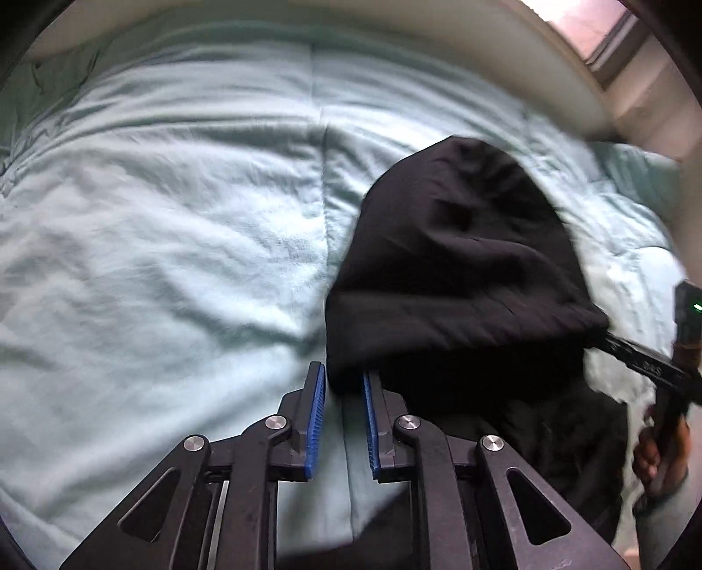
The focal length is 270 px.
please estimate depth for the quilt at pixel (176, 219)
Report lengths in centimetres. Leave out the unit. 13.7
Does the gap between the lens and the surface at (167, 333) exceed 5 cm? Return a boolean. true
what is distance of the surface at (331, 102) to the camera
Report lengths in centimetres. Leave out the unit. 21.7
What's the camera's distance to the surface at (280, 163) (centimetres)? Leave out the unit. 17.6
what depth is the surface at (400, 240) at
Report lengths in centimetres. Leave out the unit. 13.8
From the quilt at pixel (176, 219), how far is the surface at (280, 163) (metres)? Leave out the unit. 0.084
